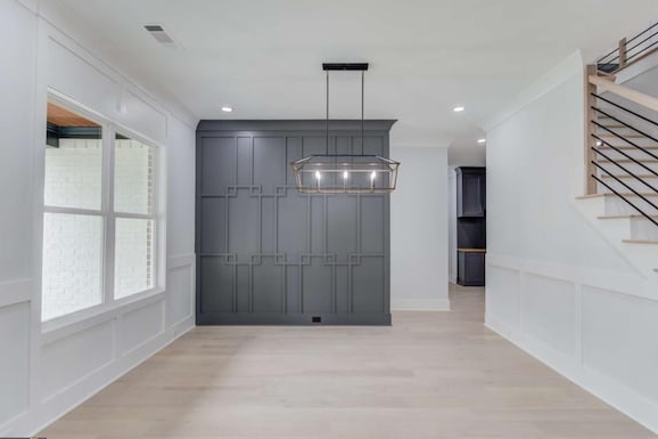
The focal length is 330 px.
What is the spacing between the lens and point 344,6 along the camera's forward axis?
7.38 feet

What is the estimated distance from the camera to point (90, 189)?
9.26ft

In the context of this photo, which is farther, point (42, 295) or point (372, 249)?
point (372, 249)

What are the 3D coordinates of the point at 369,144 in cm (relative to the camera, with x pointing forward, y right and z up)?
(478, 58, 108)

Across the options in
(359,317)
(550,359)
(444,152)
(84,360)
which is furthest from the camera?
(444,152)

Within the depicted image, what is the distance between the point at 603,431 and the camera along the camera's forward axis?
219 centimetres

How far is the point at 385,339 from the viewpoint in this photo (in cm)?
410

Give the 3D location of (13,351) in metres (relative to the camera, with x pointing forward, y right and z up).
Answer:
(2.05, -1.88, -0.79)

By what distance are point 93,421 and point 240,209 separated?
2.91 metres

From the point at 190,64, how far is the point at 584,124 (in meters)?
3.53

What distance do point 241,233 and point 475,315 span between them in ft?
12.5

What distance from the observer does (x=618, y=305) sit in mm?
2494

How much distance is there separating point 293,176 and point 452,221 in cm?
523

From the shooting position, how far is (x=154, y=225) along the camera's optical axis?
3874 mm

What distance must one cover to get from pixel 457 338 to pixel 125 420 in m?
3.50

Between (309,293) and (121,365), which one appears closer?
(121,365)

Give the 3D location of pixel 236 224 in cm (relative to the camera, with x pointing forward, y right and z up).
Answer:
(480, -132, -6)

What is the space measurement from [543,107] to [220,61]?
10.6 ft

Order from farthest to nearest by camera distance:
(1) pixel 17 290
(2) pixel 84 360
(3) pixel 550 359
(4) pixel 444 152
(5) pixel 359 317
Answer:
(4) pixel 444 152 → (5) pixel 359 317 → (3) pixel 550 359 → (2) pixel 84 360 → (1) pixel 17 290

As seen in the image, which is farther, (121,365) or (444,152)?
(444,152)

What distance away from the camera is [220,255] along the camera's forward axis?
4.79m

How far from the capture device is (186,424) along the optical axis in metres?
2.33

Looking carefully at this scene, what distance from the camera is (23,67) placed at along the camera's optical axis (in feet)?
6.95
